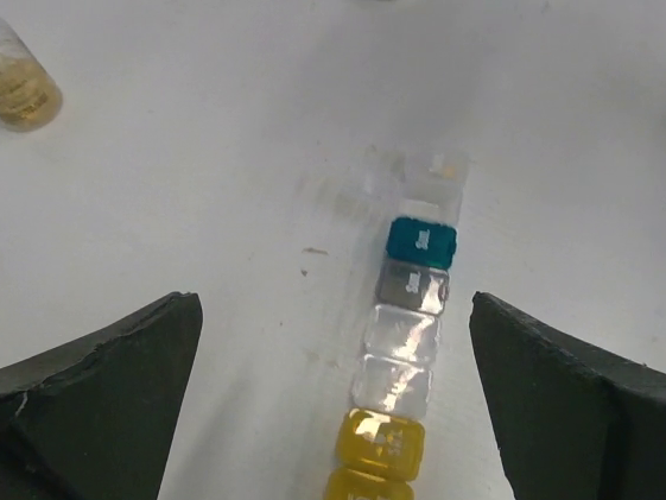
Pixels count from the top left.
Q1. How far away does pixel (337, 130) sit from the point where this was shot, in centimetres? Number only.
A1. 34.0

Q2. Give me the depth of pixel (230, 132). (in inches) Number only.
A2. 13.5

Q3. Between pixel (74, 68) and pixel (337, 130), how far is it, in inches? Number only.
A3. 8.8

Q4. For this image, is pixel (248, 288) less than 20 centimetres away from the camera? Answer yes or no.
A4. no

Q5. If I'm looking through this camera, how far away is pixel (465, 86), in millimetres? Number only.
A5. 354

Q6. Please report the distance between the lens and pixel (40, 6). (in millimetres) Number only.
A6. 402

